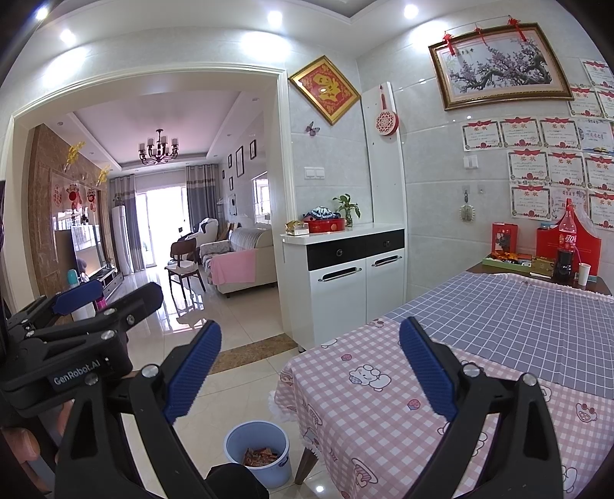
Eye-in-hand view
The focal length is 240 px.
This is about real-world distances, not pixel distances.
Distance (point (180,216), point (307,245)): 5.47 metres
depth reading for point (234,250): 3.74 metres
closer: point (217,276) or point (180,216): Point (217,276)
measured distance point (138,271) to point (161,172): 2.64 metres
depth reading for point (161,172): 5.07 metres
